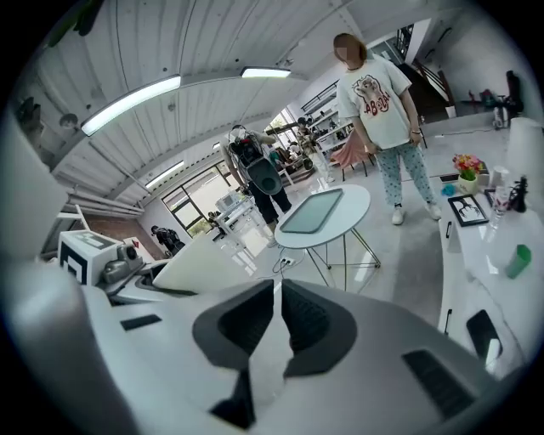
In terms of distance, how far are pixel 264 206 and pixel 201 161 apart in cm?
409.3

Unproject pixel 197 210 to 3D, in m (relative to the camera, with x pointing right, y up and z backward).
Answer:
(-2.977, 0.249, -4.447)

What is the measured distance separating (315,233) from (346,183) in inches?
86.86

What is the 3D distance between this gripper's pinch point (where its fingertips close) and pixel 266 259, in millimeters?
1708

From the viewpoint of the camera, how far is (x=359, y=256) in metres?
0.93

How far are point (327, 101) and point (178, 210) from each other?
5.94 meters

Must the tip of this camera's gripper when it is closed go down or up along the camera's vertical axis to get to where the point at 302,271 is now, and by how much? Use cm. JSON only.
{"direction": "down", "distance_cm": 48.0}

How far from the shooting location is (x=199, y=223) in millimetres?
4481

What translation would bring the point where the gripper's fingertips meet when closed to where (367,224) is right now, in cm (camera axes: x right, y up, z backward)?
(93.7, -2.7, -103.5)

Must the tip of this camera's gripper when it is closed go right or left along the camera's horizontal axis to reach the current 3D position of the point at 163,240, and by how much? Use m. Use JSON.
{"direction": "left", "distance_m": 2.850}

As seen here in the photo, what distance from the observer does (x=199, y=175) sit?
4.29 meters

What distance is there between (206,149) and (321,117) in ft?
12.13

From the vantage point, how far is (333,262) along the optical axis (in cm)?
105.0

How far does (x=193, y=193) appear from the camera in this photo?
14.085 ft

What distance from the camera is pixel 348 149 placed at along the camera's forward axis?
1.91 metres

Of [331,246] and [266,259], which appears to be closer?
[331,246]

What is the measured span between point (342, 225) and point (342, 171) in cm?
239.2

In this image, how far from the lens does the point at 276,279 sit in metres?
1.28

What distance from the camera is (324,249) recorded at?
1.25 m

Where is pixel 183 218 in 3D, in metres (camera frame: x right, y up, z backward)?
(-3.448, -0.073, -4.178)

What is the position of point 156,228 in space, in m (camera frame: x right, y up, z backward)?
(-3.145, -0.322, -2.672)

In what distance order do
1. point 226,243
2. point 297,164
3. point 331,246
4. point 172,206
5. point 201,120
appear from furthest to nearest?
point 297,164, point 172,206, point 226,243, point 201,120, point 331,246

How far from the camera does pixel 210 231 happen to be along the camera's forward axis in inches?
177.99

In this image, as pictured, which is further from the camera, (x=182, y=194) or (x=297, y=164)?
(x=297, y=164)

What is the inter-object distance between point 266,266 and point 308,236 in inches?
50.36

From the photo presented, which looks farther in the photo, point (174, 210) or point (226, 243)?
point (174, 210)

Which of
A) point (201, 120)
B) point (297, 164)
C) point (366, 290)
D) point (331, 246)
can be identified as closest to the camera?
point (366, 290)
